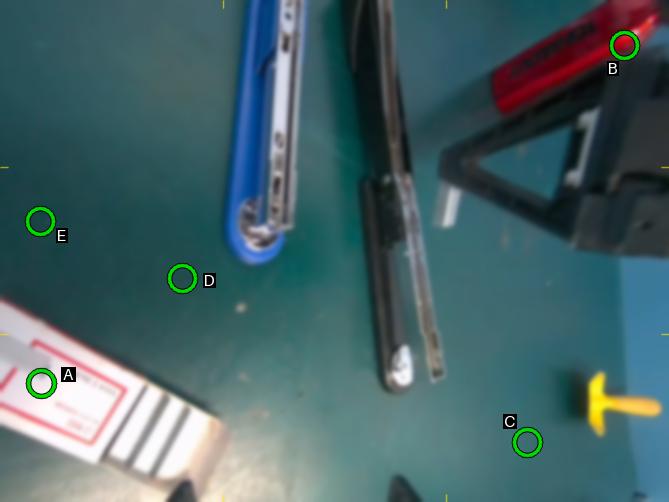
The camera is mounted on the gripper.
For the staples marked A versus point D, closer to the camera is the staples marked A.
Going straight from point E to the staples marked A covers 2.6 inches.
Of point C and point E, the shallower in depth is point E.
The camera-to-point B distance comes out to 12.4 inches.
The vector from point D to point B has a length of 14.5 inches.
